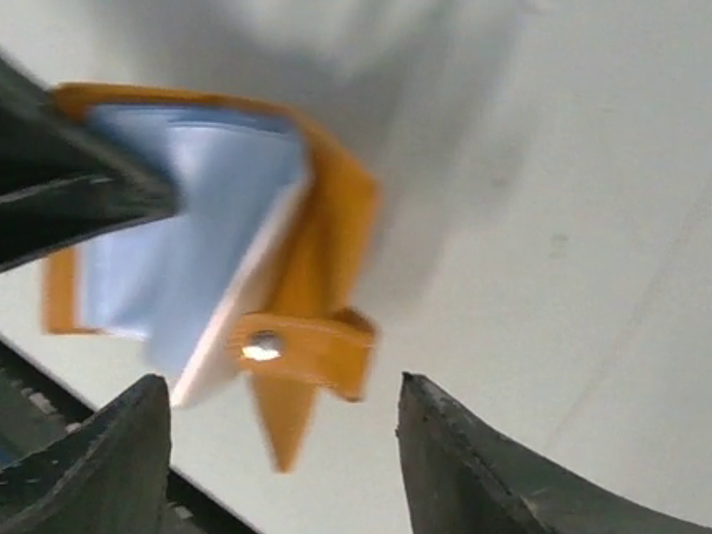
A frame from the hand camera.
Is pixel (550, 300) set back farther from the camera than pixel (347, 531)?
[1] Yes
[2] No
2
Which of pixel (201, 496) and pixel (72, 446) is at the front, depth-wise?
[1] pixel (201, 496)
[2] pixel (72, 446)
2
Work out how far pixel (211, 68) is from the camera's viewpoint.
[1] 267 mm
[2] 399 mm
1
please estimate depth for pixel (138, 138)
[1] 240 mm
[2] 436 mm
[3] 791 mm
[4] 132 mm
1
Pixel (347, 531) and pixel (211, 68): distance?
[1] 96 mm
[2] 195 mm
2
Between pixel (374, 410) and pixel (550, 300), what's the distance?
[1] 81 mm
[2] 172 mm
1
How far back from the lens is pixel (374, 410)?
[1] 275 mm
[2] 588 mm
1
